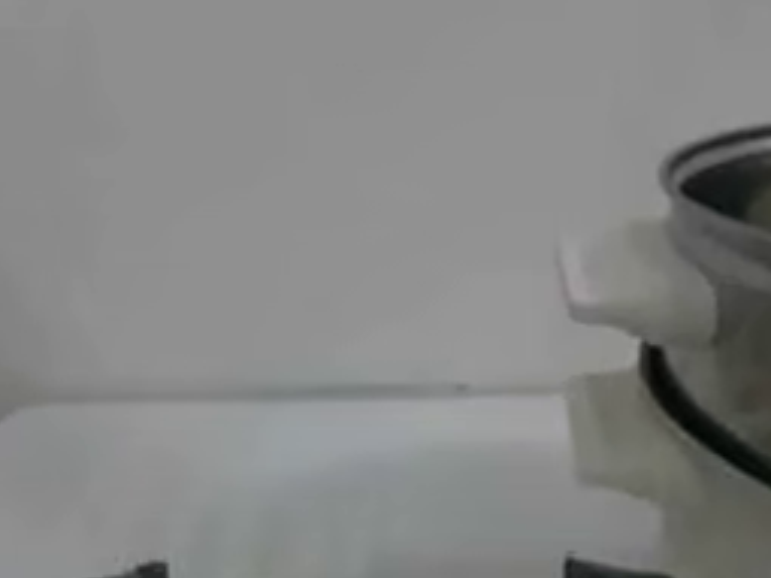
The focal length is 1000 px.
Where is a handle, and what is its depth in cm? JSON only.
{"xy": [633, 289], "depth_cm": 32.0}
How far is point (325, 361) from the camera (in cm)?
72.5
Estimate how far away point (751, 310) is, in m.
0.290
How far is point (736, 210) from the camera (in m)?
0.404
